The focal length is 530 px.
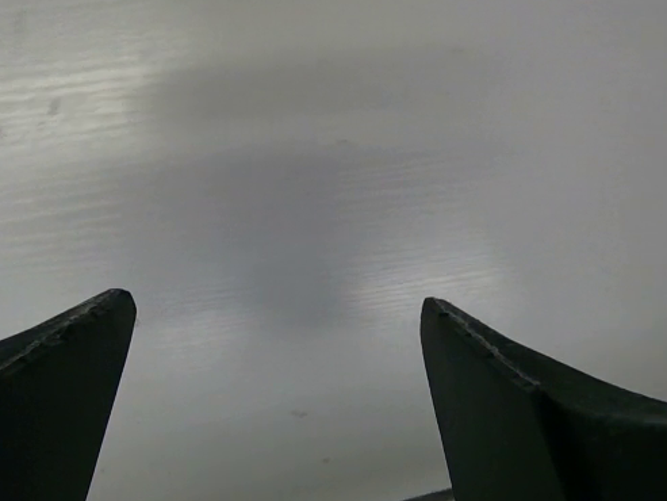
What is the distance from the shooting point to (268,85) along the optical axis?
263 mm

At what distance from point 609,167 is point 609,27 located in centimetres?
8.1

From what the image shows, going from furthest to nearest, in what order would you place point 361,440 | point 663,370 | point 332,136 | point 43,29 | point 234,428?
point 663,370 > point 361,440 > point 234,428 > point 332,136 > point 43,29

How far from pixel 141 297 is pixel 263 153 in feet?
0.32

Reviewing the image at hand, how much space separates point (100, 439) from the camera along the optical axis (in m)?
0.13

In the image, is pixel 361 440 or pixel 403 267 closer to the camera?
pixel 403 267

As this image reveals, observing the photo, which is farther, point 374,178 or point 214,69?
point 374,178

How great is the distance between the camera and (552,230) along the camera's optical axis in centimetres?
33.5

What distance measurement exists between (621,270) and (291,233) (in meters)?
0.22

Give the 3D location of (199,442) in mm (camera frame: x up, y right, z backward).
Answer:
(-110, -77, -301)

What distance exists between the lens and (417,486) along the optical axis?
1.166 feet

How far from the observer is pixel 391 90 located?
0.928 ft

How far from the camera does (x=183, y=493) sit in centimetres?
30.7

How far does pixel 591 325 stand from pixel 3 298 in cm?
35.3

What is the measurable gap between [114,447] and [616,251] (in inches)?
12.96

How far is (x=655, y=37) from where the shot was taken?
0.32 metres

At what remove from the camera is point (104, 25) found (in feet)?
0.77

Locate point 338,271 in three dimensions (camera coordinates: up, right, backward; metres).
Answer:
(-0.012, 0.003, -0.300)

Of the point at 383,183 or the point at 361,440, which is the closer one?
the point at 383,183

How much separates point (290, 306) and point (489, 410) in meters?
0.20

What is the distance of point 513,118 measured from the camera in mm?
308

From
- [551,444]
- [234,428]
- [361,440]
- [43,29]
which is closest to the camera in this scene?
[551,444]

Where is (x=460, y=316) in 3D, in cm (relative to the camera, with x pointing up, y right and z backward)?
(-1.5, 2.9, -12.5)
